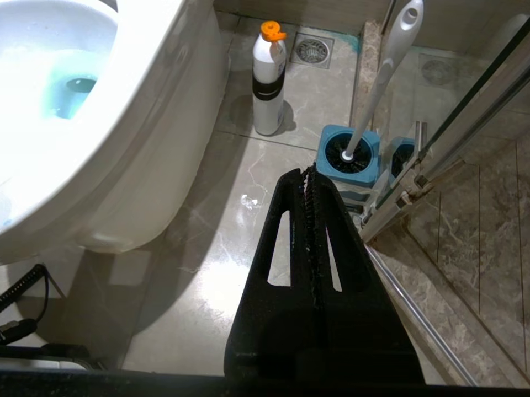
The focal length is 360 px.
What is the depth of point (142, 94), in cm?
37.2
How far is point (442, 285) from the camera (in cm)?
65.7
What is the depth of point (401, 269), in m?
0.655
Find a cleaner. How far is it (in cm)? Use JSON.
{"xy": [268, 48], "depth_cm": 59.0}
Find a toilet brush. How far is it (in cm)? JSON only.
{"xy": [349, 146], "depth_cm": 57.6}
